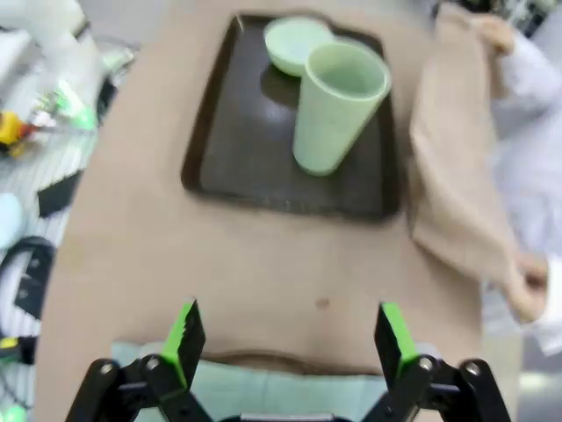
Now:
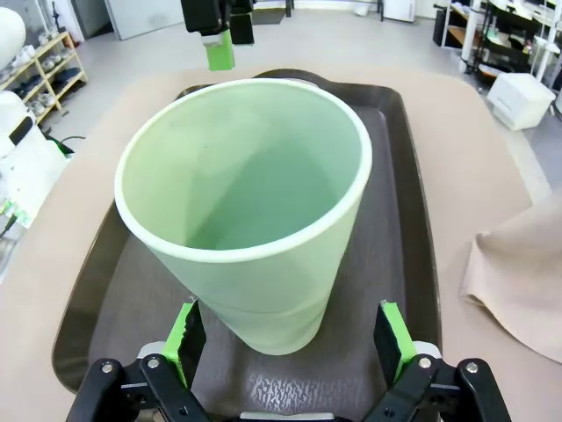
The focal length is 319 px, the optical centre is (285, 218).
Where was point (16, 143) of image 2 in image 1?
[77, 41]
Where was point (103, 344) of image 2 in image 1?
[210, 171]
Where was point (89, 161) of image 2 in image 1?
[160, 59]
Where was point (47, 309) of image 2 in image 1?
[153, 157]
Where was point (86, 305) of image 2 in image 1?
[198, 148]
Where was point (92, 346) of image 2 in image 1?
[202, 174]
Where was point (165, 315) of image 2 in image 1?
[253, 152]
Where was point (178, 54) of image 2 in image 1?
out of view
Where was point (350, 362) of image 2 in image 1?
[356, 179]
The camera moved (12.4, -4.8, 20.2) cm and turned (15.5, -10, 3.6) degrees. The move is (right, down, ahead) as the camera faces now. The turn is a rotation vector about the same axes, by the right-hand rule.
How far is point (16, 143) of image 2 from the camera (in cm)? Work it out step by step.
In image 1: (77, 41)
Lens distortion: too large to triangulate
Depth ≈ 38.1 cm
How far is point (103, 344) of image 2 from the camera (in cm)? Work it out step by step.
In image 1: (210, 171)
Lens distortion: too large to triangulate
Depth ≈ 21.8 cm
